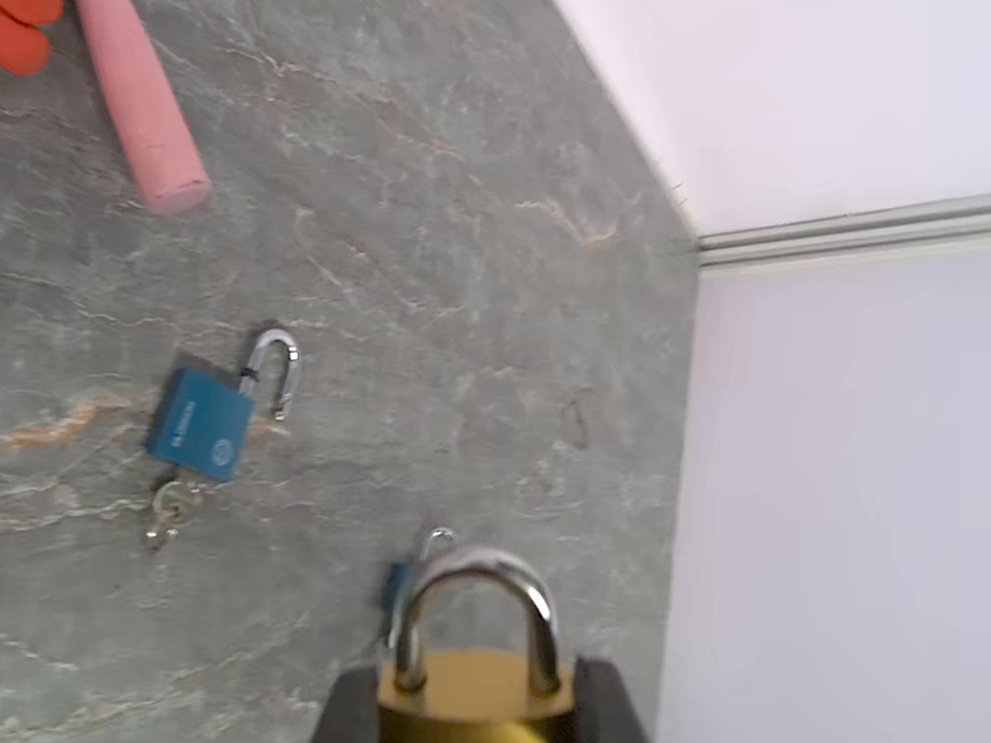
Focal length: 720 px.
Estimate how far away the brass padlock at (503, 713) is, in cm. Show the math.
Actual size ≈ 2.2 cm
Opposite edges: (379, 713), (571, 713)
Size in pixels = 571 − 379 = 192 px
Depth = focal length × actual size / size in pixels = 720 × 2.2 / 192 = 8.3 cm
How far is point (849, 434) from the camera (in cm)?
72.5
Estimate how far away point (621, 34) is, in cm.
66.9
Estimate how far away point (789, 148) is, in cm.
74.6
